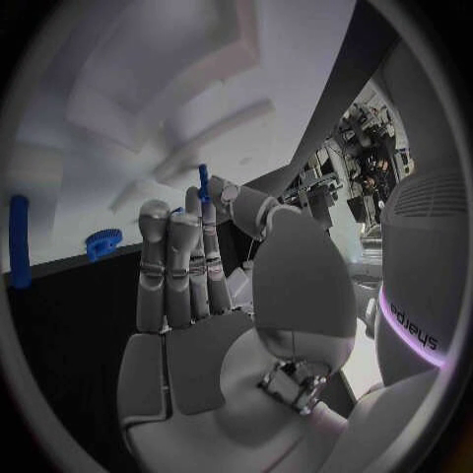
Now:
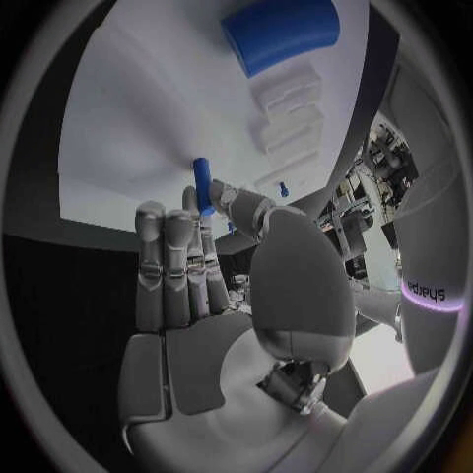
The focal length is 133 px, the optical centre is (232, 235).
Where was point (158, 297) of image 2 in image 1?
on the gripper
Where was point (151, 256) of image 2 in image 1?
moved
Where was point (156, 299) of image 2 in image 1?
on the gripper
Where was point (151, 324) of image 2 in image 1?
on the gripper
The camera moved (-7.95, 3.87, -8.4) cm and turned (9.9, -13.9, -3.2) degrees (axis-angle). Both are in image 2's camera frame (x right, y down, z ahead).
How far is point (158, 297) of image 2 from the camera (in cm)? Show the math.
In image 1: it moves with the camera, so can't triangulate
Depth ~ 7.3 cm
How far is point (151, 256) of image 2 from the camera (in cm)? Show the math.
In image 1: it moved, so can't triangulate
Depth ~ 7.4 cm
